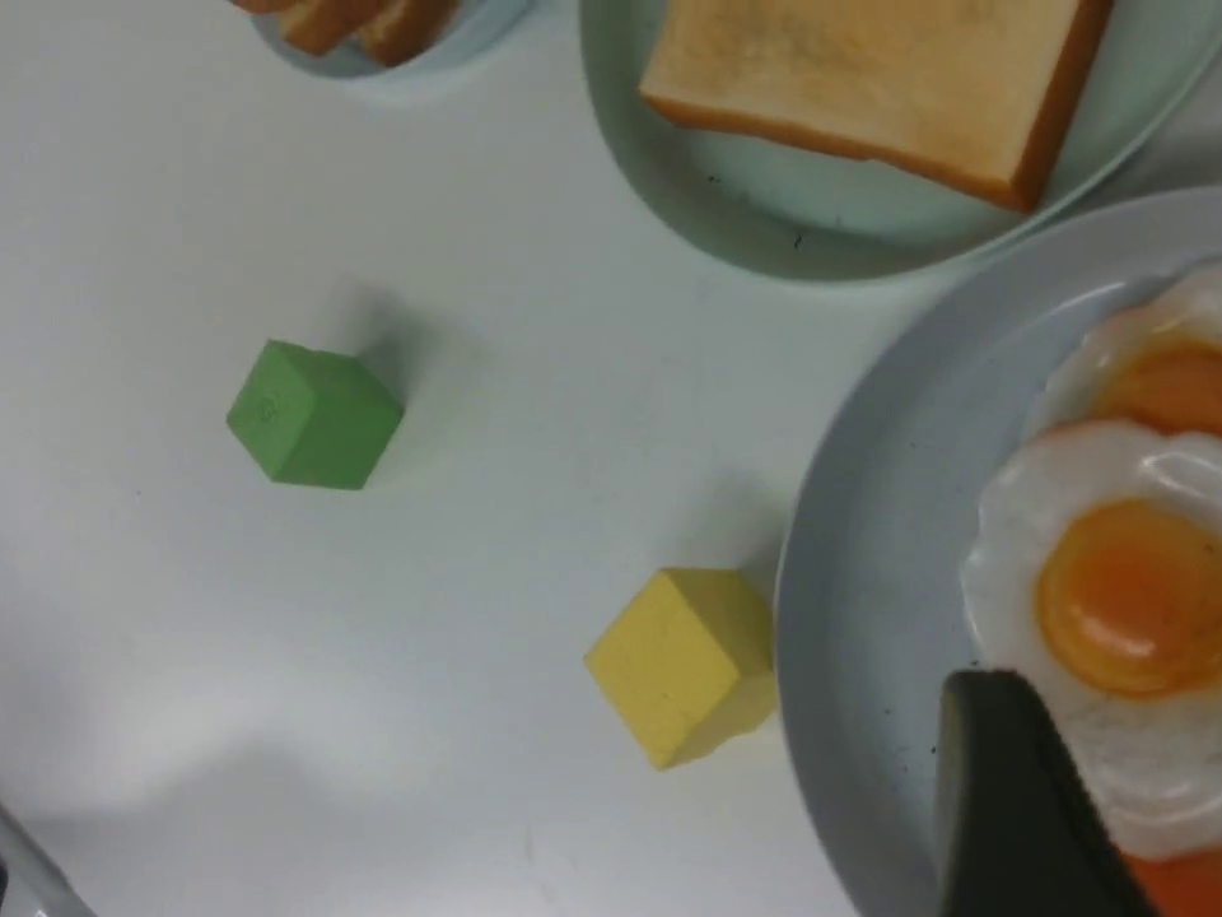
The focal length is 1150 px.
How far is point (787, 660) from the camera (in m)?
0.276
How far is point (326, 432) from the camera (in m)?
0.371
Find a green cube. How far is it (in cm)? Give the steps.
Pixel: (315, 414)
Opposite edges: (245, 382), (381, 454)
Size in pixels = √((381 - 245)² + (454 - 382)²) = 154 px
True size ≈ 4.9 cm
Depth = focal length × true size / size in pixels = 1150 × 4.9 / 154 = 36.6 cm
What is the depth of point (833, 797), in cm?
27.1
